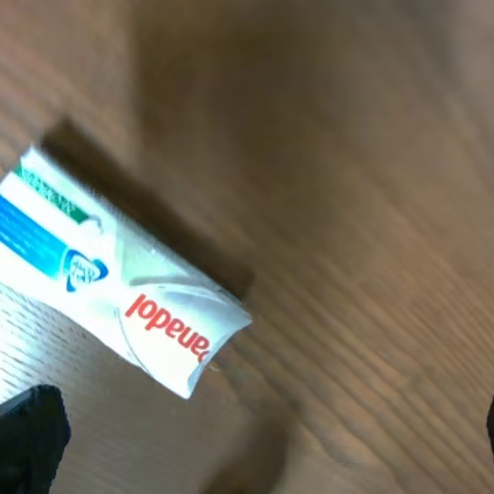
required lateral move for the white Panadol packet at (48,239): Left.
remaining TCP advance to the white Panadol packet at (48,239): 8.1 cm.
